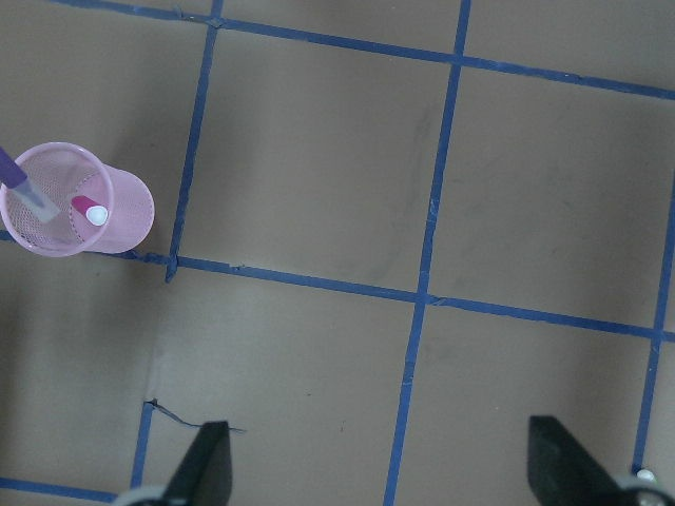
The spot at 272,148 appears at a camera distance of 19.0 in.
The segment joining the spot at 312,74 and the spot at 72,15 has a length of 9.6 in.
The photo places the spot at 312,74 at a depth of 19.0 in.
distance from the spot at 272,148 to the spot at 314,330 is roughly 7.2 in
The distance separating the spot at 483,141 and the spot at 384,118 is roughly 4.0 in.
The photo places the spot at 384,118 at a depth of 19.1 in.
